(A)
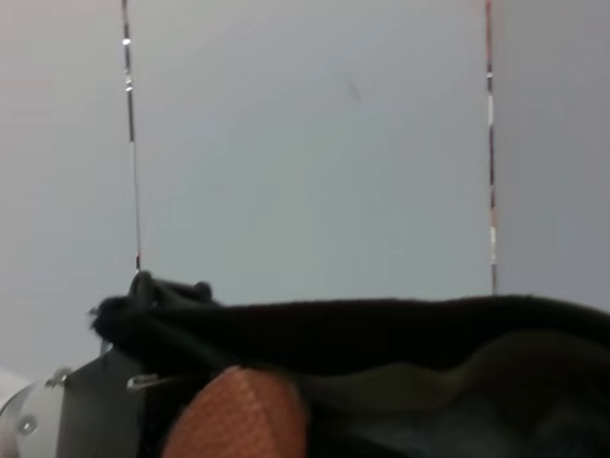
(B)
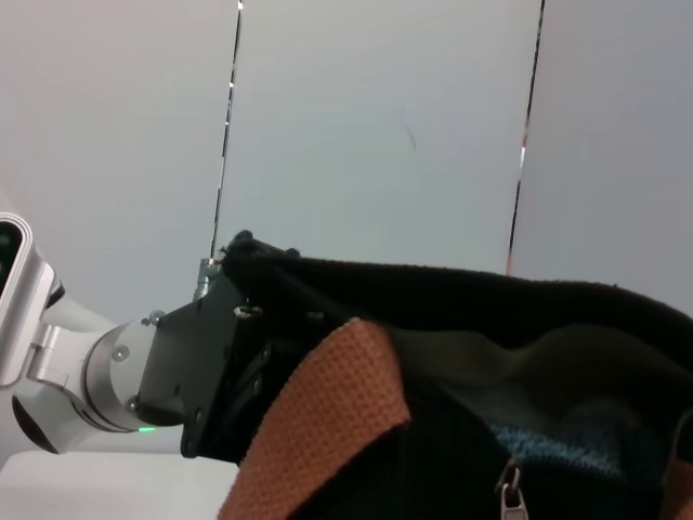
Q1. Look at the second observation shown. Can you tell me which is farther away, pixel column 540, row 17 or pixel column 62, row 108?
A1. Pixel column 540, row 17.

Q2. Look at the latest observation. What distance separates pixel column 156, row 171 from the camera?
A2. Approx. 76.5 centimeters.

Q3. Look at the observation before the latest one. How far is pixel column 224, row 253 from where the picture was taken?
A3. Approx. 82.4 centimeters.

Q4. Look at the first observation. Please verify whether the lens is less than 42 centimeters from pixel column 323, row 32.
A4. No.

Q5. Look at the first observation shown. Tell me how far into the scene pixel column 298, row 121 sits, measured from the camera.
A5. Approx. 83.7 centimeters.

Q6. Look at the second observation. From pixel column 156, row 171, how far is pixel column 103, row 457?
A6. Approx. 32.8 centimeters.

